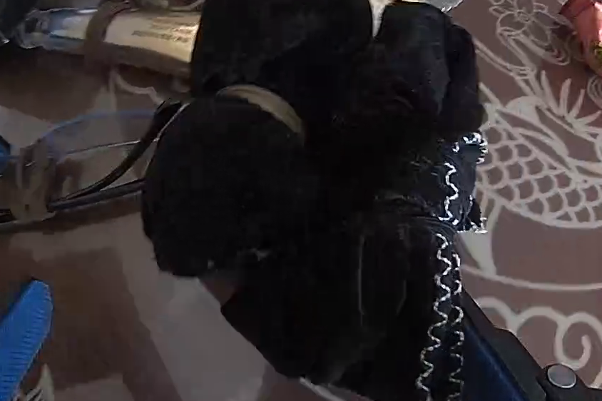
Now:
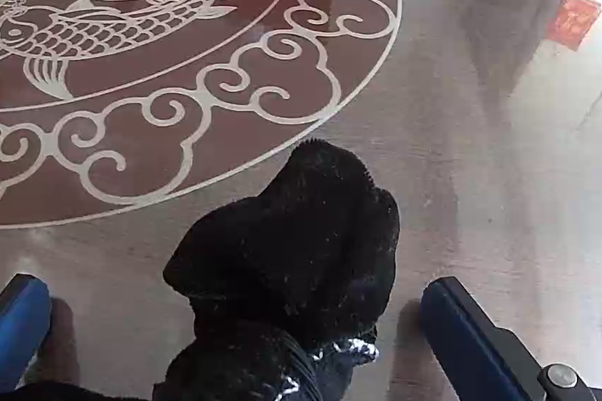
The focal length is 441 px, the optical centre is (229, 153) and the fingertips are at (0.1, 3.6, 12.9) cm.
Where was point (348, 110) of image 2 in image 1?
out of view
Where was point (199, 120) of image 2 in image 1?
[595, 375]
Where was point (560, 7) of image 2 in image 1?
out of view
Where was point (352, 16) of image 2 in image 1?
out of view
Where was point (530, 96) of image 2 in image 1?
out of view
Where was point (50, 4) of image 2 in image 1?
[488, 84]
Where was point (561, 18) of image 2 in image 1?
out of view
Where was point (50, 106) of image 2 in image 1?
[468, 273]
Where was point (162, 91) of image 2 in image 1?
[582, 317]
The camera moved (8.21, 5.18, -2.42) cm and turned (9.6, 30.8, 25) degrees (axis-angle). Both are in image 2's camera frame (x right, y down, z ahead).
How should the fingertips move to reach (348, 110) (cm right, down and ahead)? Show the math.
Match in image 1: out of view, so can't triangulate
Estimated depth ≈ 14.7 cm
Right of the camera = (x - centre x) × depth / focal length = (348 - 229) × 14.7 / 441 = 4.0 cm
Down from the camera = (y - centre y) × depth / focal length = (110 - 153) × 14.7 / 441 = -1.4 cm
From the fingertips = (right, down, depth) - fingertips = (4.0, -1.4, 14.7) - (0.1, 3.6, 12.9) = (3.9, -5.0, 1.8) cm
Would the fingertips close on that exact spot? no
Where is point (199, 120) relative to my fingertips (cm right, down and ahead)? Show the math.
Match in image 1: (595, 375)
Lens distortion: large, but it has little effect on this depth
Corrected for the turn = (595, 375) rotated by (-9.6, -30.8, -25) degrees = (370, 299)
Disparity in y = 299 - 120 = 179 px
Pixels from centre = 299 - 153 = 146 px
Depth = (focal length × move down - pixels from centre × move ahead) / disparity = (441 × 5.18 - 146 × (-2.42)) / 179 = (2284.38 - (-353.32)) / 179 = 2637.7 / 179 = 14.7 cm
Right of the camera = (x - centre x) × depth / focal length = (199 - 229) × 14.7 / 441 = -1.0 cm
Down from the camera = (y - centre y) × depth / focal length = (120 - 153) × 14.7 / 441 = -1.1 cm
From the fingertips = (right, down, depth) - fingertips = (-1.0, -1.1, 14.7) - (0.1, 3.6, 12.9) = (-1.1, -4.7, 1.8) cm
Would the fingertips close on that exact spot? no
